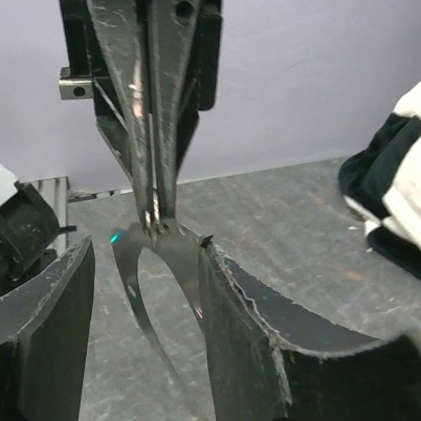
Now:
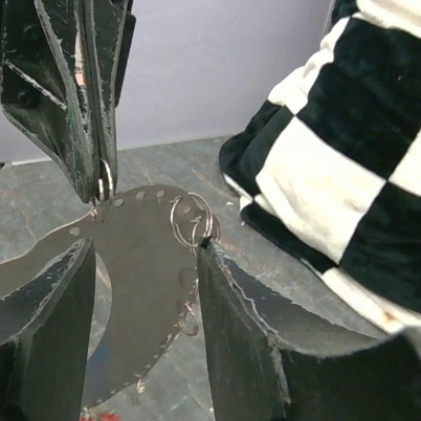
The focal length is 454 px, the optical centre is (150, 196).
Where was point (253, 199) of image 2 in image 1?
[382, 222]
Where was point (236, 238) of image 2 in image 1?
[362, 266]
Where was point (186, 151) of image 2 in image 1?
[301, 174]
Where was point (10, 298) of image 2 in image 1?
on the gripper
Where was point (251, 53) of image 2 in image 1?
[372, 66]
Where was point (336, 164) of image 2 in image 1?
out of view
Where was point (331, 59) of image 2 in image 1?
out of view
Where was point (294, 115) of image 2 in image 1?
out of view
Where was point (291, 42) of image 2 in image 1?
[419, 50]
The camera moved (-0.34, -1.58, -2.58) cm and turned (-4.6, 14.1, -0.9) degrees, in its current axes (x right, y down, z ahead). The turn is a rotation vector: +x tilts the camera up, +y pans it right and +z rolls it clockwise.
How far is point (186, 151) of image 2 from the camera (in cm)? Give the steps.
Same point in image 1: (301, 174)
Lens distortion: small
Corrected for the turn = (301, 174) rotated by (4.6, -14.1, 0.9) degrees = (185, 140)
Shift in y = 140 - 151 = -11 px
Pixels from centre = 140 - 196 = -56 px
Depth = (focal length * move down - pixels from centre * move ahead) / shift = (454 * (-1.58) - (-56) * (-2.58)) / (-11) = (-717.32 - 144.48) / (-11) = -861.8 / (-11) = 78.3 cm
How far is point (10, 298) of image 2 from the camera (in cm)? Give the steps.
Same point in image 1: it moves with the camera, so can't triangulate
Depth ≈ 9.3 cm
